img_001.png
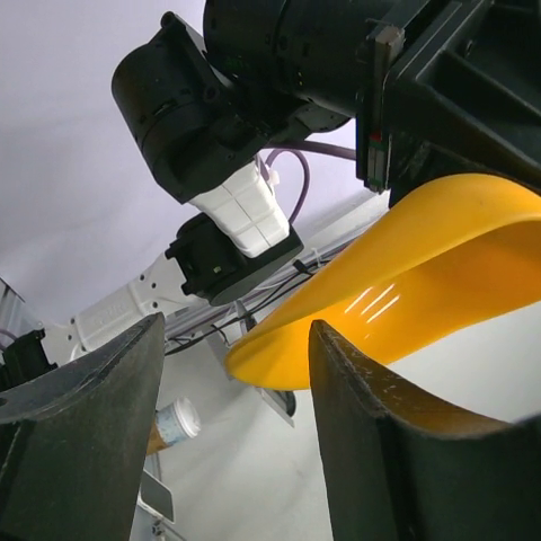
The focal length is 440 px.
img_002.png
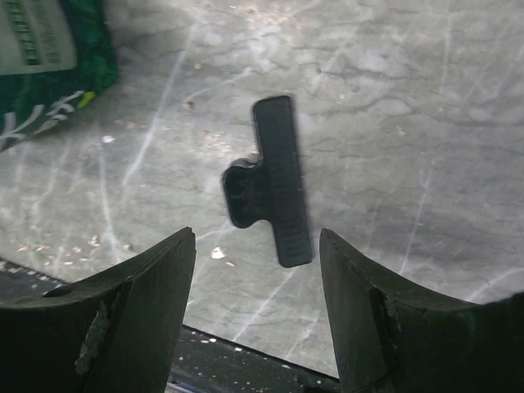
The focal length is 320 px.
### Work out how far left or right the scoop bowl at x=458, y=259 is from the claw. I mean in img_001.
Close to 8.3cm right.

